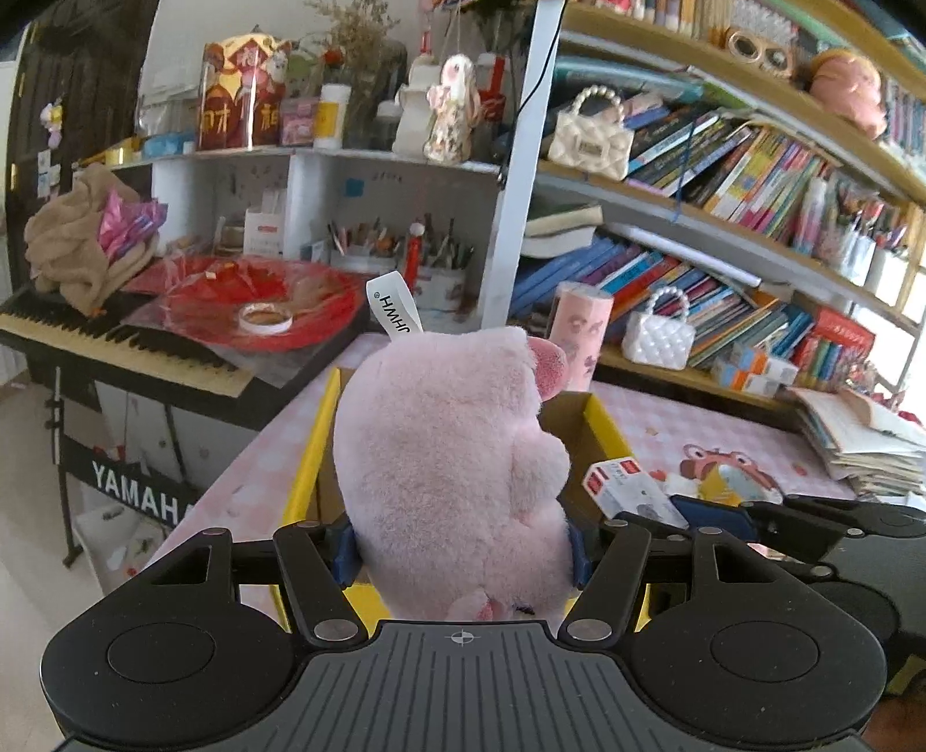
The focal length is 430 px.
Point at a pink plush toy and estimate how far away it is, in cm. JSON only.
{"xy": [452, 452], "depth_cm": 10.5}
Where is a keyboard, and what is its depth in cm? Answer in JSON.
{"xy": [116, 342], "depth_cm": 52.7}
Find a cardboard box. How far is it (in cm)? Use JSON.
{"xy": [608, 428], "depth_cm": 35.0}
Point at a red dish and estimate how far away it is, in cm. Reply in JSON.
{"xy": [261, 301], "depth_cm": 60.5}
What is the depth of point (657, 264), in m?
0.695
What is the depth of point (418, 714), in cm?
4.3
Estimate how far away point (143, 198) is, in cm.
72.1
